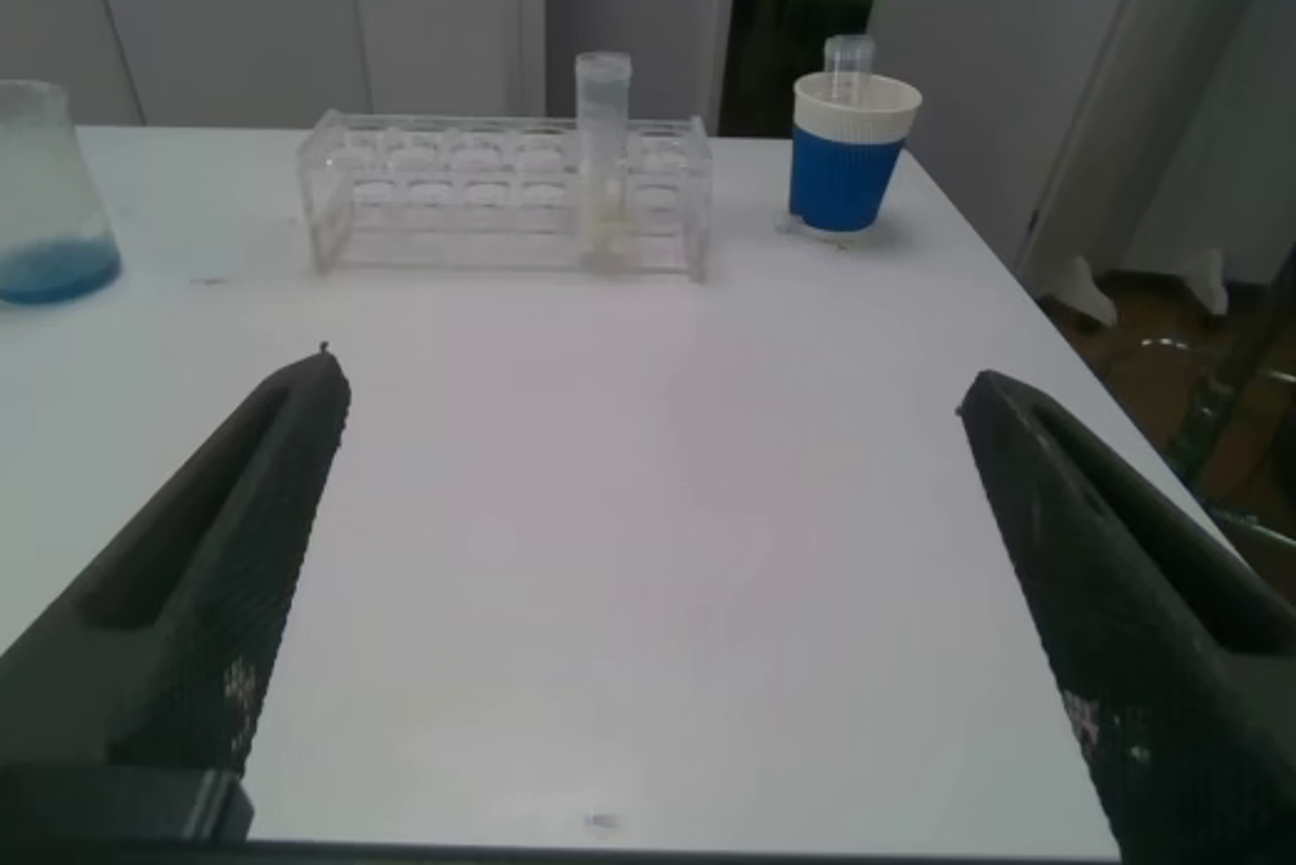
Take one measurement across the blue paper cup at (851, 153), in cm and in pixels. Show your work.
Actual size ~ 6.4 cm
Edge pixels: (792, 151), (897, 156)
Size in pixels = sqrt((897 - 792)**2 + (156 - 151)**2) = 105 px
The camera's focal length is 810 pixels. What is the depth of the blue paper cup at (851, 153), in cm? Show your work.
Depth = focal length * actual size / size in pixels = 810 * 6.4 / 105 = 49.4 cm
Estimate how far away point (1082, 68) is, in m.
1.398
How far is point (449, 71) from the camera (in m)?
1.192
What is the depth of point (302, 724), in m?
0.267
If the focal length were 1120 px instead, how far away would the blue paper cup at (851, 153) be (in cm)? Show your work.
Depth = focal length * actual size / size in pixels = 1120 * 6.4 / 105 = 68.3 cm
